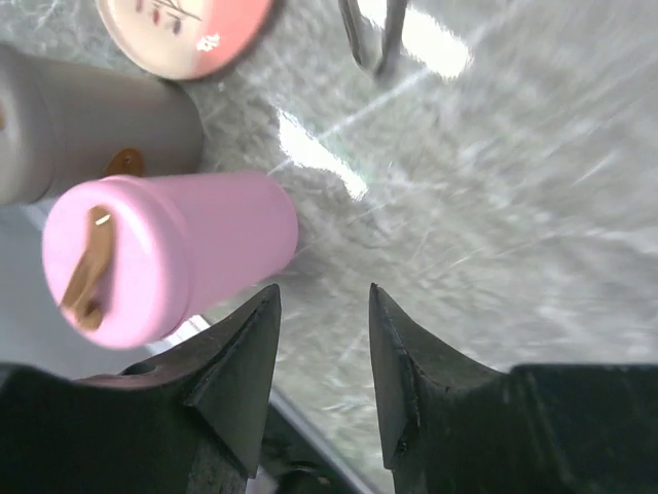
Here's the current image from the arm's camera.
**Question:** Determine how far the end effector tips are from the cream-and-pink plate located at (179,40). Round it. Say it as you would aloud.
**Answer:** thirty-three centimetres

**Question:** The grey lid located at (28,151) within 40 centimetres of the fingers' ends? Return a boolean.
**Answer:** true

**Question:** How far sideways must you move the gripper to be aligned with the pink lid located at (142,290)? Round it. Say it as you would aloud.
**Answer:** left: eleven centimetres

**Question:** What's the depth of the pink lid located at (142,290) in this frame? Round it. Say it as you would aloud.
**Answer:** twenty-three centimetres

